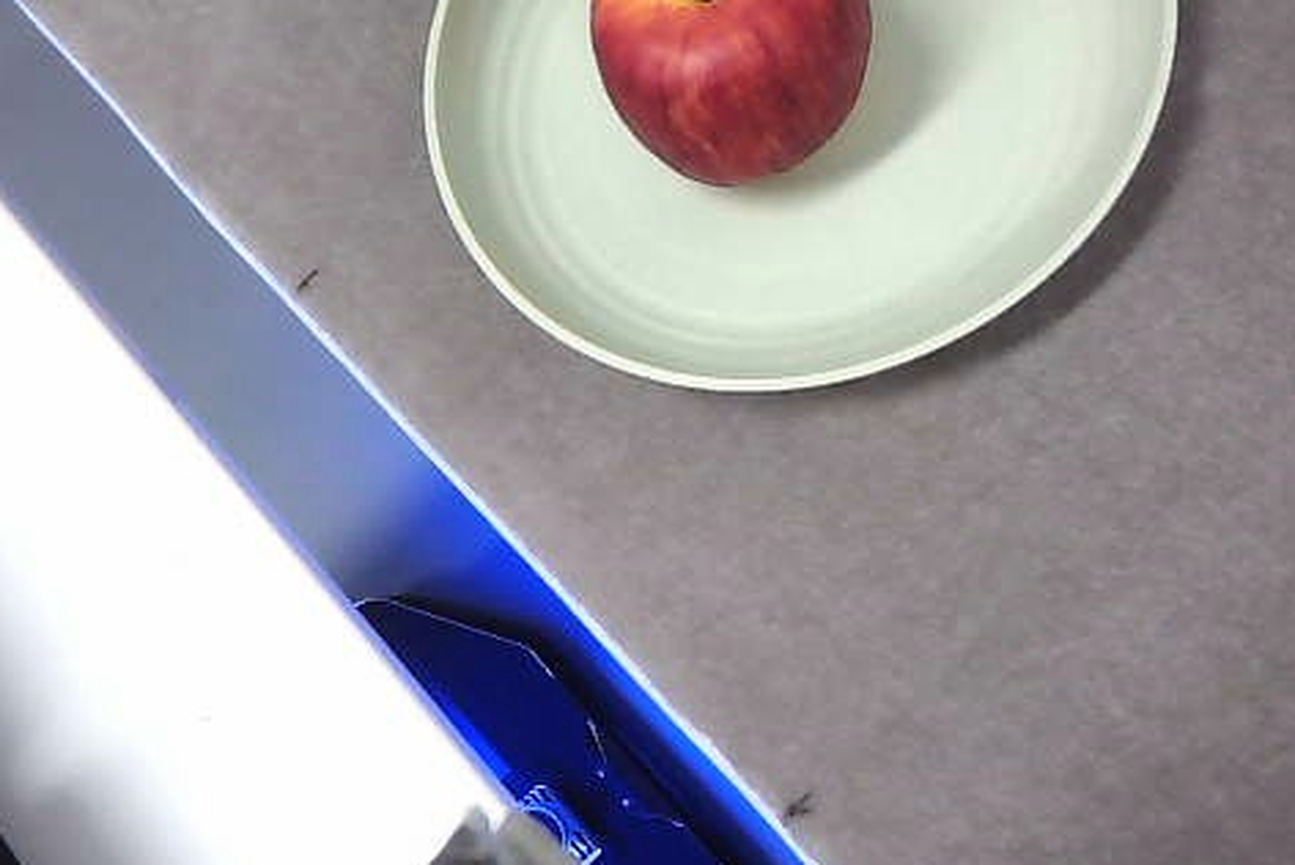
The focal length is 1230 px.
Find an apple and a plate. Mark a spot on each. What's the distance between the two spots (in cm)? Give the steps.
Apple: pixel (733, 59), depth ≈ 30.2 cm
Plate: pixel (1002, 122), depth ≈ 34.1 cm
Gap in the image plane ≈ 8.1 cm
Depth gap = 34.1 - 30.2 = 3.9 cm
Distance = √(gap in the image plane² + depth gap²) = √(8.1² + 3.9²) = 9.0 cm
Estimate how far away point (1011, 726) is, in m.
0.32
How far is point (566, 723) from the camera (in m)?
1.02
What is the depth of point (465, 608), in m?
1.17
